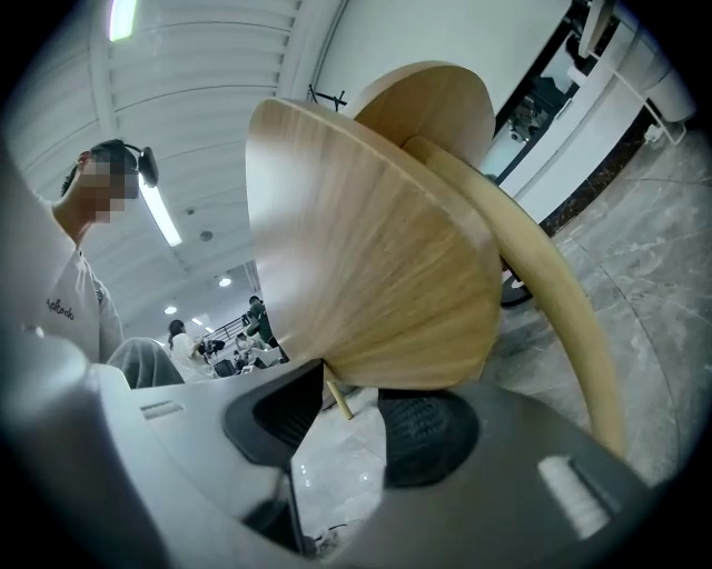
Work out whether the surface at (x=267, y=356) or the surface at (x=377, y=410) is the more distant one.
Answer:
surface at (x=267, y=356)
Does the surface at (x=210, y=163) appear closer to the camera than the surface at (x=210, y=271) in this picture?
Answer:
Yes
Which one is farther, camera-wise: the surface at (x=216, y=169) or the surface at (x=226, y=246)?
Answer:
surface at (x=226, y=246)
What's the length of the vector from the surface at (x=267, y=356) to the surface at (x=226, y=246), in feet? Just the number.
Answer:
7.5
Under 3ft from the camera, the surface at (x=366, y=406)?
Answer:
Yes
